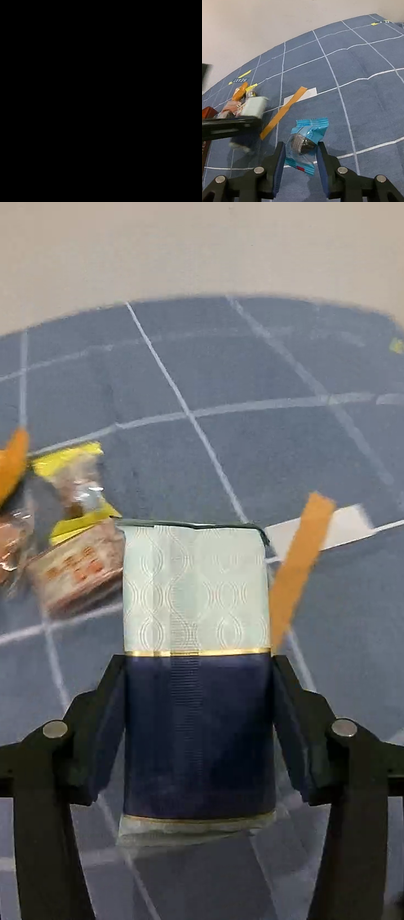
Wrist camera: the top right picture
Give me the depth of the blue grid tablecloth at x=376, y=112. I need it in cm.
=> The blue grid tablecloth at x=376, y=112 sits about 17.4 cm away.
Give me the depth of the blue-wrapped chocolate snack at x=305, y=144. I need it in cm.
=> The blue-wrapped chocolate snack at x=305, y=144 sits about 11.0 cm away.
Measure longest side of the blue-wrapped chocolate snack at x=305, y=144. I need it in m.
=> around 0.049 m
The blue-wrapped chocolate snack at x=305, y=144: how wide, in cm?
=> Close to 2.7 cm.
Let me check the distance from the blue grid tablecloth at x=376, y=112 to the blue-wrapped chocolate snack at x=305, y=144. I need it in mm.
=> Straight line: 130 mm.
